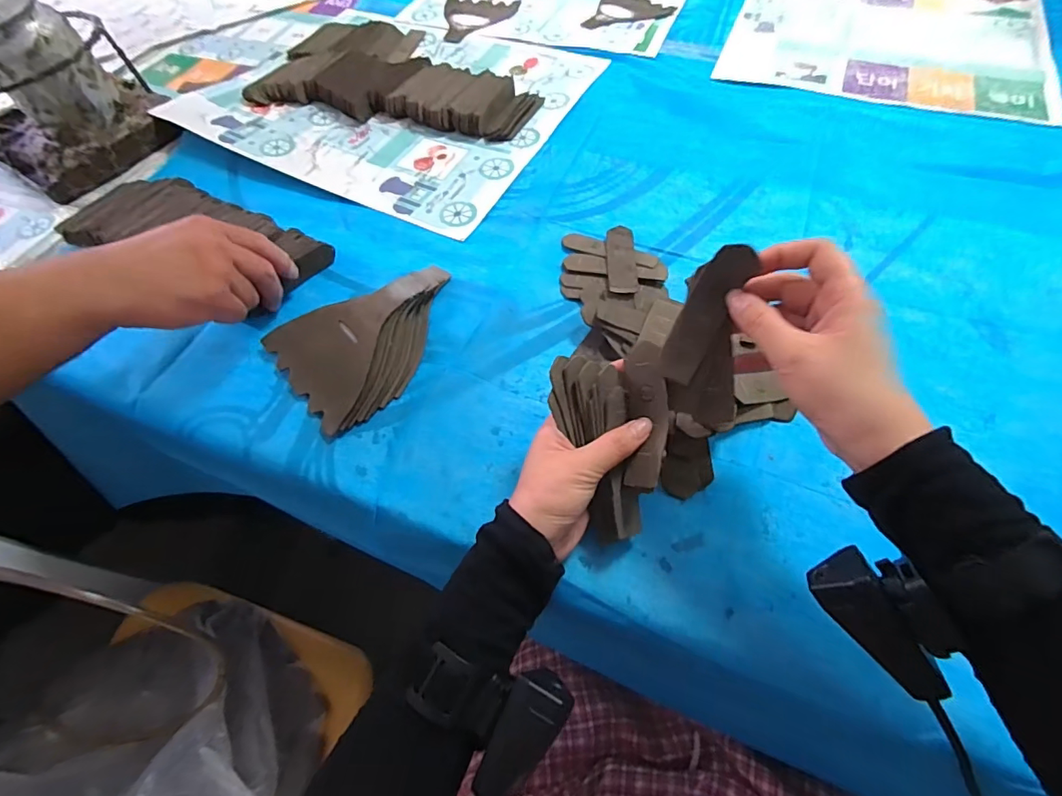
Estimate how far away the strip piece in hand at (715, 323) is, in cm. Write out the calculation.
Opposite edges: (742, 244), (679, 384)
Real size ≈ 9.6 cm
Size in pixels = sqrt((742 - 679)^2 + (384 - 244)^2) = 154 px
Focal length ≈ 490 px
Depth = focal length * real size / size in pixels = 490 * 9.6 / 154 = 30.5 cm
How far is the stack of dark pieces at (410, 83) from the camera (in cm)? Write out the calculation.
Opposite edges: (287, 58), (543, 101)
Real size ≈ 35.7 cm
Size in pixels = sqrt((543 - 287)^2 + (101 - 58)^2) = 260 px
Depth = focal length * real size / size in pixels = 490 * 35.7 / 260 = 67.3 cm
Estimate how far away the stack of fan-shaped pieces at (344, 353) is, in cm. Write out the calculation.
Opposite edges: (280, 371), (450, 276)
Real size ≈ 17.3 cm
Size in pixels = sqrt((450 - 280)^2 + (371 - 276)^2) = 195 px
Depth = focal length * real size / size in pixels = 490 * 17.3 / 195 = 43.5 cm
